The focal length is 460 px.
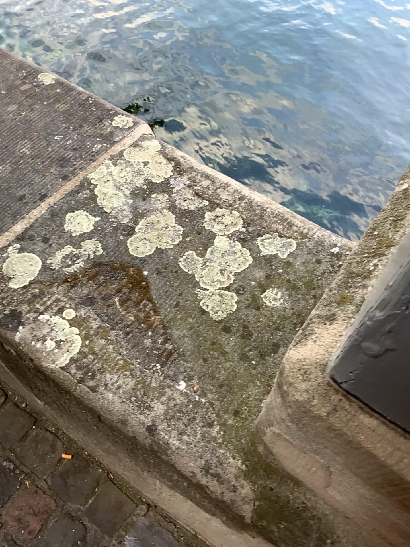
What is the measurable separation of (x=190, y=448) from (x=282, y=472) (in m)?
0.10

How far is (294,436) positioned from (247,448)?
5.1 inches

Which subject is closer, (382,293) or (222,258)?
(382,293)

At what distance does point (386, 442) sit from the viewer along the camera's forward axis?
316mm

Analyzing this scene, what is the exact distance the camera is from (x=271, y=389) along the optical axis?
1.30ft

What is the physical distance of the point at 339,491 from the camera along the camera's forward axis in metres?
0.43

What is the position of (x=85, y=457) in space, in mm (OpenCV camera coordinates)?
(-302, 463, 1145)

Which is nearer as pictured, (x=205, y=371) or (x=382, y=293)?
(x=382, y=293)

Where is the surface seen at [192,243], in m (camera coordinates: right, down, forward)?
(-0.02, -0.04, 0.67)

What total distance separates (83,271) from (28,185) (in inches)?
7.6

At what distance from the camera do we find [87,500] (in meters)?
1.09

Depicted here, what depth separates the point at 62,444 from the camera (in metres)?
1.16

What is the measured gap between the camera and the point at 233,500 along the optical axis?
507 mm

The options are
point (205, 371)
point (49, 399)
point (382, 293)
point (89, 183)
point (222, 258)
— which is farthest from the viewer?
point (49, 399)

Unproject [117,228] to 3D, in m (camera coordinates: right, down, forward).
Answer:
(-0.13, -0.07, 0.69)

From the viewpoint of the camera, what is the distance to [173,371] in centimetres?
57

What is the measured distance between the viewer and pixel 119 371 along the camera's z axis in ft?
1.84

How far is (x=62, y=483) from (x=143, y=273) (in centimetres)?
74

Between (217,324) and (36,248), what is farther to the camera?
(36,248)

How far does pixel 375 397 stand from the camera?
0.30 metres

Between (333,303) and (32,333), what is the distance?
15.7 inches

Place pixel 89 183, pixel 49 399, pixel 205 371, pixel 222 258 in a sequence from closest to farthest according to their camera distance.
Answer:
pixel 205 371, pixel 222 258, pixel 89 183, pixel 49 399

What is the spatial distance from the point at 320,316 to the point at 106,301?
0.33 metres
